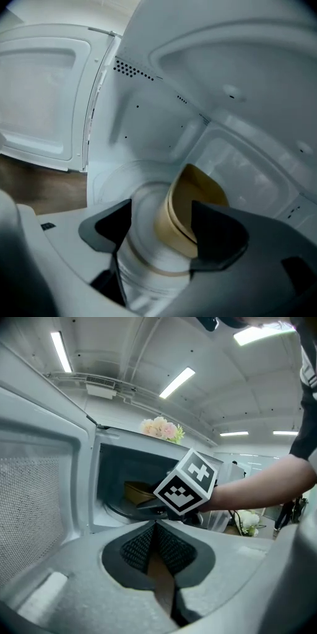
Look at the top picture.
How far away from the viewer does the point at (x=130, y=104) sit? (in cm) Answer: 14.4 cm
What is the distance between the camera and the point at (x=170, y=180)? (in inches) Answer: 8.7 in
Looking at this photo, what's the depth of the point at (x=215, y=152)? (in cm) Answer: 23.8 cm
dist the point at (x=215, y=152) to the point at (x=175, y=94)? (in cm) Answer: 18.6 cm
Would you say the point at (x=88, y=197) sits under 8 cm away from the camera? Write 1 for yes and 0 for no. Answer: 0
